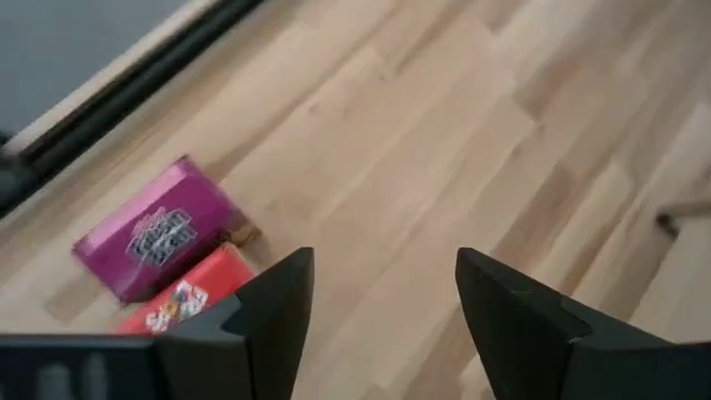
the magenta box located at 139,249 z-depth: 6.9in
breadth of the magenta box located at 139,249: 1.8in
